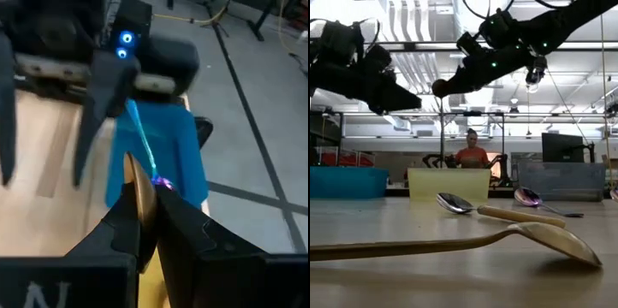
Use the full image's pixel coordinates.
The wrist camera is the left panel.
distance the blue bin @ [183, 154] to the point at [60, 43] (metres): 0.32
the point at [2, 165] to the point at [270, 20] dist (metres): 5.42
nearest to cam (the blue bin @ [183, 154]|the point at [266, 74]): blue bin @ [183, 154]
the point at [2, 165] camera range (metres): 0.13
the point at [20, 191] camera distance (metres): 0.34
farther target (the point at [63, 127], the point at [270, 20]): point at [270, 20]
